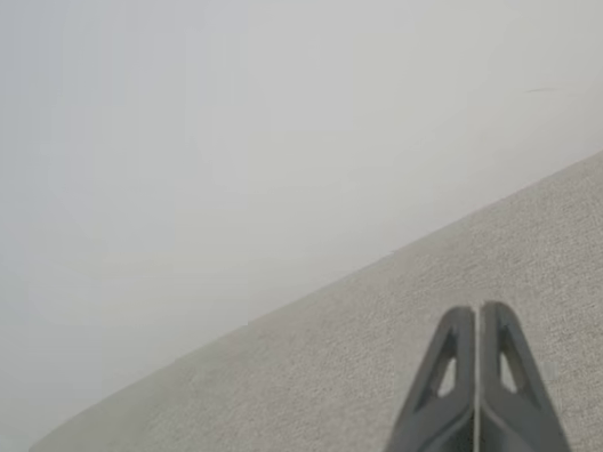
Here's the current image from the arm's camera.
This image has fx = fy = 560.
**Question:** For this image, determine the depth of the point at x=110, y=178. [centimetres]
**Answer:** Close to 66.3 centimetres.

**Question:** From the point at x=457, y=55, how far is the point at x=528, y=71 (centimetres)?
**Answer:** It's about 7.3 centimetres.

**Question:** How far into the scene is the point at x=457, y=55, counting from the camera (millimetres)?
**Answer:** The camera is 539 millimetres from the point at x=457, y=55.

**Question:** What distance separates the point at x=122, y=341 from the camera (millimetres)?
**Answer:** 764 millimetres or so.

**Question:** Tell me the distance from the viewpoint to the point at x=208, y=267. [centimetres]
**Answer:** That's 69.8 centimetres.

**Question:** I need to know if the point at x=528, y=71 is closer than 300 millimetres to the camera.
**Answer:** No

